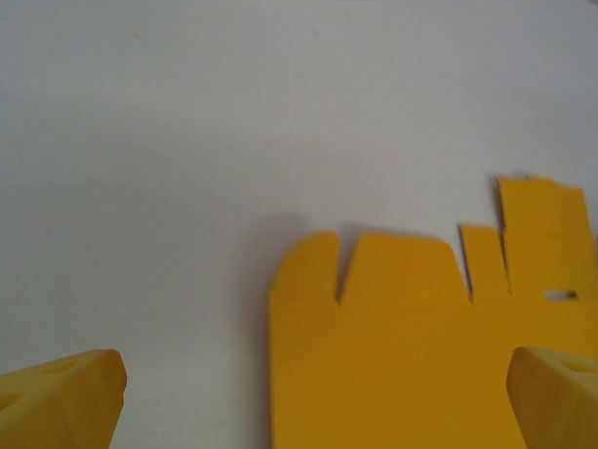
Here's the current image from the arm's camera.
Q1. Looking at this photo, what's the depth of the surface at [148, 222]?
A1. 6.6 inches

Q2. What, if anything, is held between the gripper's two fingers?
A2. Nothing appears to be held between the gripper's fingers.

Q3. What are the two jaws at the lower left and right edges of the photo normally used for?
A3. They are normally used to grasp and hold objects.

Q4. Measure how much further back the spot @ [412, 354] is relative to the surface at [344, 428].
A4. 1.1 inches

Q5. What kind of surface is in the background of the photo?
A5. A plain, pale grey or whitish surface

